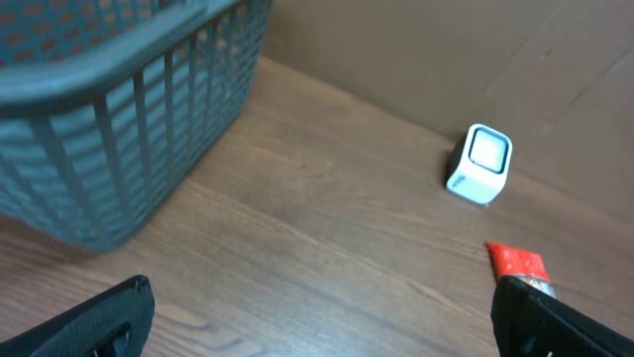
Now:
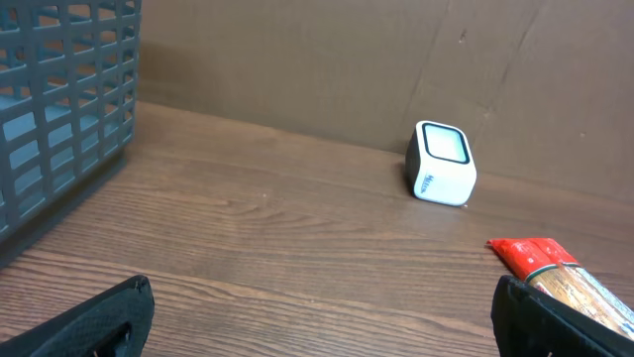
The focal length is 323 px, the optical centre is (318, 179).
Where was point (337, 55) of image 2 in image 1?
[420, 45]
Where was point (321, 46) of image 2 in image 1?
[408, 34]
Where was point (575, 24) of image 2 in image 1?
out of view
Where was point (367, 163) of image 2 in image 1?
[418, 145]
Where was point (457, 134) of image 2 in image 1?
[504, 143]
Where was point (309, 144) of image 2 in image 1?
[375, 117]
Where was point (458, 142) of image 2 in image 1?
[501, 151]
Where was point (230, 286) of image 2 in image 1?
[294, 229]
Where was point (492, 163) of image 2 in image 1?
[537, 168]
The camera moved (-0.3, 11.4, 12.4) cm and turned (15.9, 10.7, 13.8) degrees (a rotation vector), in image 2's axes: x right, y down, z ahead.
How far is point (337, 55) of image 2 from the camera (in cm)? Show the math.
Match in image 1: (420, 45)
Lens distortion: small
Without the rotation = (420, 45) rotated by (-15.9, -10.7, -13.8) degrees = (331, 132)
Parallax in y = 132 - 55 = 77 px
Pixels from centre = 132 - 179 = -47 px
Depth = (focal length · move down - pixels from centre · move ahead) / parallax = (323 · 11.4 - (-47) · 12.4) / 77 = (3682.2 - (-582.8)) / 77 = 4265 / 77 = 55.4 cm
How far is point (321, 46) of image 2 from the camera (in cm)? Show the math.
Match in image 1: (408, 34)
Lens distortion: small
Without the rotation = (408, 34) rotated by (-15.9, -10.7, -13.8) degrees = (318, 125)
Parallax in y = 125 - 46 = 79 px
Pixels from centre = 125 - 179 = -54 px
Depth = (focal length · move down - pixels from centre · move ahead) / parallax = (323 · 11.4 - (-54) · 12.4) / 79 = (3682.2 - (-669.6)) / 79 = 4351.8 / 79 = 55.1 cm
